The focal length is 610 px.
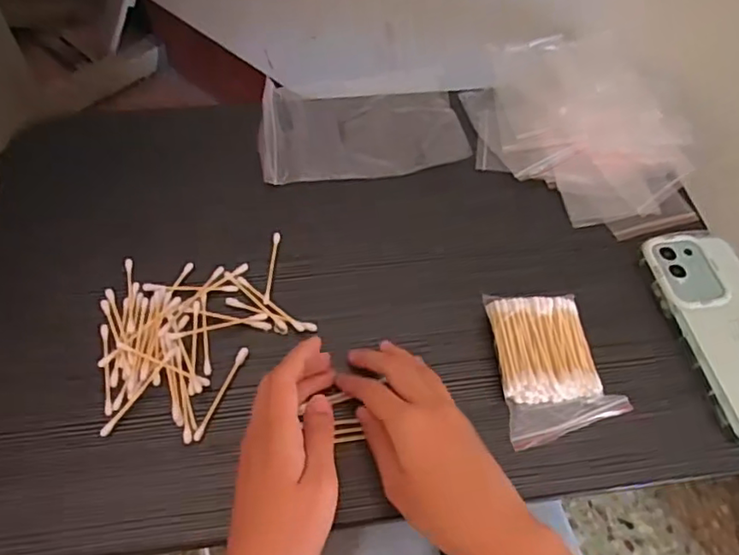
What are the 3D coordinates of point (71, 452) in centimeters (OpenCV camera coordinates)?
(-19.0, 11.1, 38.6)

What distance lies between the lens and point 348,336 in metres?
0.465

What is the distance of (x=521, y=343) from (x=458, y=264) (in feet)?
0.289

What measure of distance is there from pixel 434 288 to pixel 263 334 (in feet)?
0.447

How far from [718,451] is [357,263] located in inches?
11.29

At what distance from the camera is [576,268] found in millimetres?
484

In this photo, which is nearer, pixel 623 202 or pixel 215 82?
pixel 623 202

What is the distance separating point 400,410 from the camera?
13.93 inches

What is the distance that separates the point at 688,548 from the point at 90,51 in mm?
1526

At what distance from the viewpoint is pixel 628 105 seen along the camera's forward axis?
0.552 m

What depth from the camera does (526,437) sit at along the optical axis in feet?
1.262

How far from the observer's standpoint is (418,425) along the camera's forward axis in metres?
0.345

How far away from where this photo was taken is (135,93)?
1293 millimetres

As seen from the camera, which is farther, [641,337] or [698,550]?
[698,550]

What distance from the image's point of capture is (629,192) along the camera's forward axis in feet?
1.690

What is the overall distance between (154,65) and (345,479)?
3.813ft

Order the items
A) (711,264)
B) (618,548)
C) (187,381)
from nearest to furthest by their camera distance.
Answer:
1. (187,381)
2. (711,264)
3. (618,548)

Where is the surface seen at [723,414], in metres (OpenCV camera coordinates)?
(0.240, 0.093, 0.410)

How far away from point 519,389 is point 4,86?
1.109 metres

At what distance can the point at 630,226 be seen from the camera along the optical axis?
0.501 metres

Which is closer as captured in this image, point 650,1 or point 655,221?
point 655,221

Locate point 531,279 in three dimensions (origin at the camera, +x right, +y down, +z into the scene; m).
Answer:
(0.127, 0.002, 0.475)

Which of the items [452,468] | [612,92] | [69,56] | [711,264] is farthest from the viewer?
[69,56]
